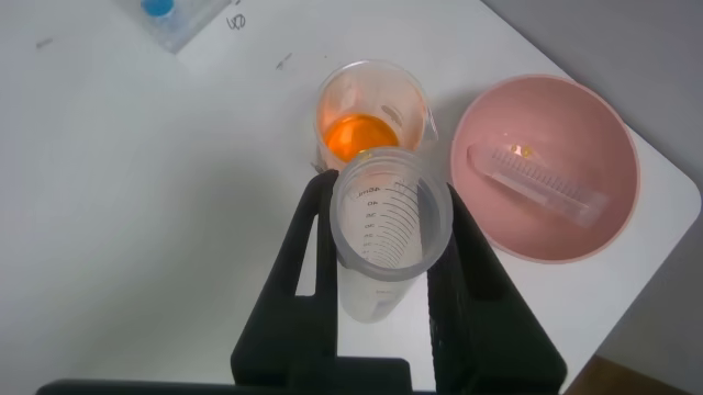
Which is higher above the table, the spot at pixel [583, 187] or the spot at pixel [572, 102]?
Of the spot at pixel [583, 187] and the spot at pixel [572, 102], the spot at pixel [572, 102] is higher.
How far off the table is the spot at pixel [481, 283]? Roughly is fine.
Measured up from the table, the spot at pixel [481, 283] is at 25 cm.
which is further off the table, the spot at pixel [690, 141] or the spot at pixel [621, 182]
The one that's higher is the spot at pixel [621, 182].
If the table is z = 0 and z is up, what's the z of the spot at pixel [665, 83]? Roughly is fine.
Relative to the table, the height of the spot at pixel [665, 83] is 6 cm.
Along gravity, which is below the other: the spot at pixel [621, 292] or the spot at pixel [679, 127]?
The one that's lower is the spot at pixel [621, 292].
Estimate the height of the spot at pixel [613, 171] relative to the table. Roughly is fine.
Measured up from the table, the spot at pixel [613, 171] is at 6 cm.
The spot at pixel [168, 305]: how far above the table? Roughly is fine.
Measured up from the table, the spot at pixel [168, 305] is at 0 cm.
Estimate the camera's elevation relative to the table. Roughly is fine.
The camera is 33 cm above the table.
